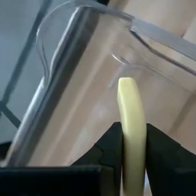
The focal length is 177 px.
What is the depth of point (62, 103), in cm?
22.8
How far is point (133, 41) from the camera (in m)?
0.190
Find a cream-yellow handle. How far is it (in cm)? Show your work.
Pixel: (131, 117)
Opposite edges: (124, 137), (146, 135)
Size in pixels = √((146 − 124)² + (137 − 135)²) = 22 px
Actual size ≈ 1.1 cm
Distance from the camera = focal length × actual size ÷ size in pixels = 177 × 1.1 ÷ 22 = 8.9 cm
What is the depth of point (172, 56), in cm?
17.5
